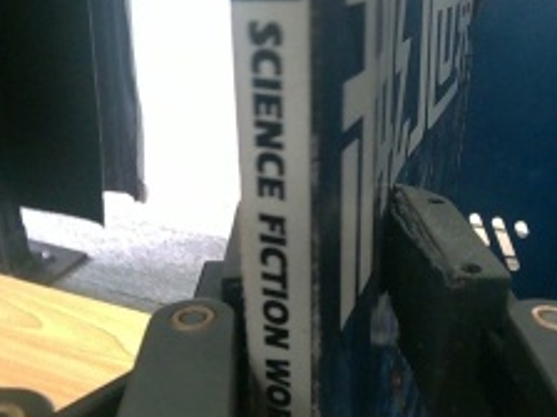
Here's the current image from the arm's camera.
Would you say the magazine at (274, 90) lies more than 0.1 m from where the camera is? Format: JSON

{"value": false}

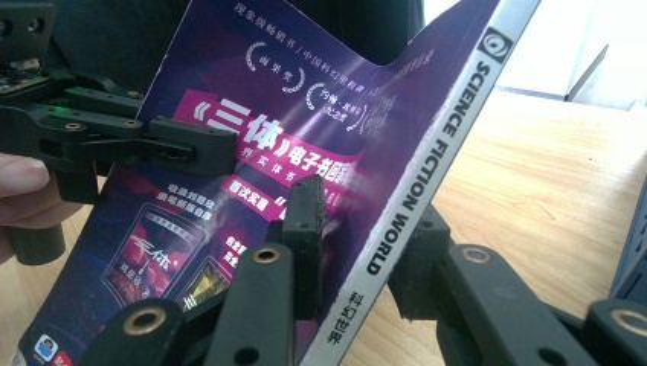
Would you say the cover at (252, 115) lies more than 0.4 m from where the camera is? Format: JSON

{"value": false}

